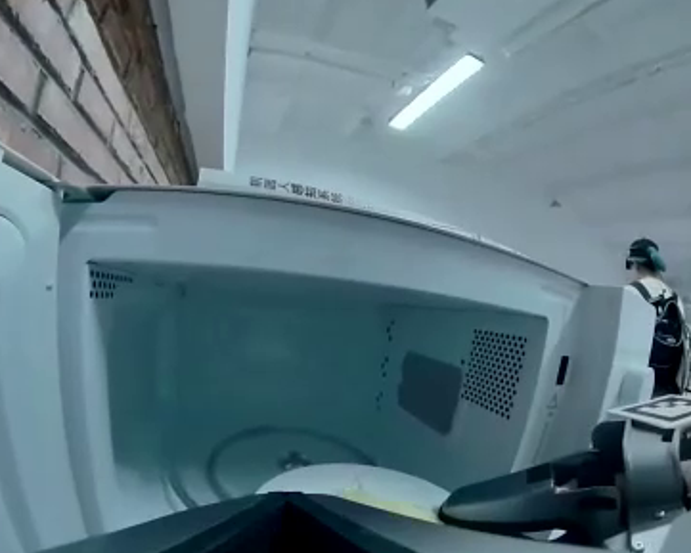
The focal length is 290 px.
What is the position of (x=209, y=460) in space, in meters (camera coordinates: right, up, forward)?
(-0.129, -0.177, 0.223)

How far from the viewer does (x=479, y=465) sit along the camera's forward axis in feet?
0.69

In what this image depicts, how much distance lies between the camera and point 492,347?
0.782ft

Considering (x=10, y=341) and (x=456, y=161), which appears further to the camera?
(x=456, y=161)

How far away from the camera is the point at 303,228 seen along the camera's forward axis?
5.33 inches

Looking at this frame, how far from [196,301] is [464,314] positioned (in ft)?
1.03

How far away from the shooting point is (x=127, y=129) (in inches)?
15.58

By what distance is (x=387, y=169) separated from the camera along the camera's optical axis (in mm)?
3649

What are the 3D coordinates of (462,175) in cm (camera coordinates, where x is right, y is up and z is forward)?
(153.1, 134.9, 387.0)

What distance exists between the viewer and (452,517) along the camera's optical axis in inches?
5.53

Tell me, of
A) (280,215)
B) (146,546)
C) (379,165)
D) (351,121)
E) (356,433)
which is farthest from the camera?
(379,165)

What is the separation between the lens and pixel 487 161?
3.99 meters

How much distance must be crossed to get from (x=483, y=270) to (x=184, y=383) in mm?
360

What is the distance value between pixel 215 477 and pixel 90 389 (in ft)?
0.52

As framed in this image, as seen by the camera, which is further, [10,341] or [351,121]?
[351,121]

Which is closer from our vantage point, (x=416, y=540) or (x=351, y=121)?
(x=416, y=540)

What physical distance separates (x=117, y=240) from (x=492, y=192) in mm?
4536

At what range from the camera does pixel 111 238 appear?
0.10 m

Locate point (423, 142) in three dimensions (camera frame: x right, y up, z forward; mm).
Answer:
(1008, 1696, 3719)

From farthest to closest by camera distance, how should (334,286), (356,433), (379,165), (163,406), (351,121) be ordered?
(379,165) → (351,121) → (356,433) → (163,406) → (334,286)

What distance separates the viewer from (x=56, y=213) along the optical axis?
8.5cm

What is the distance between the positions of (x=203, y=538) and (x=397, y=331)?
1.179 feet

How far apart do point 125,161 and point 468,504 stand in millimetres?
619
